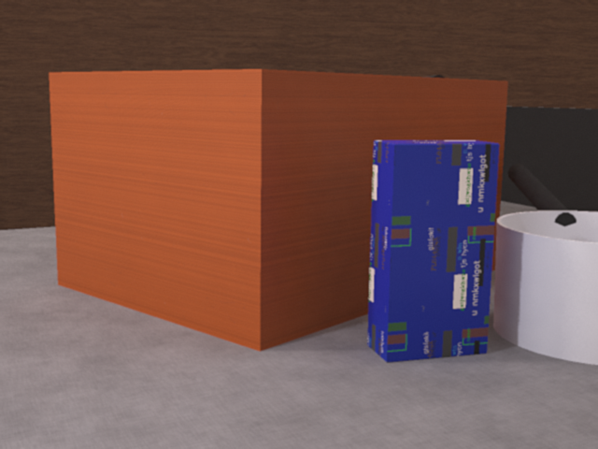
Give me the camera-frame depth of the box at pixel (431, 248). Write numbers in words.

Twenty-two inches.

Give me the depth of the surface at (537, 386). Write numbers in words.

Twenty-one inches.

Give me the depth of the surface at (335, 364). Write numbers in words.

Twenty-two inches.

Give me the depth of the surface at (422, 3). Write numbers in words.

One hundred forty-nine inches.

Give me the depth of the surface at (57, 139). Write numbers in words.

Thirty inches.

